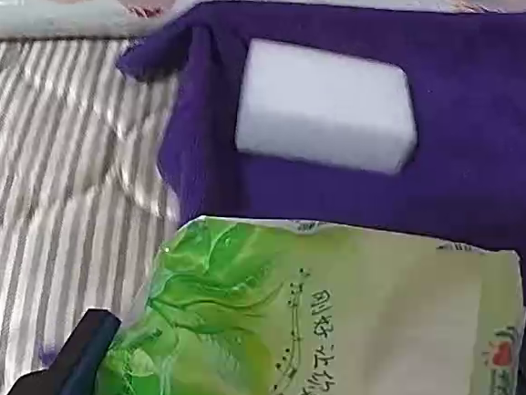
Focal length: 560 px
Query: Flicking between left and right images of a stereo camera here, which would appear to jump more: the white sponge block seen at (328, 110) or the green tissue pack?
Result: The green tissue pack.
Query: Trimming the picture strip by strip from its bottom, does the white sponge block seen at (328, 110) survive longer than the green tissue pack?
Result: Yes.
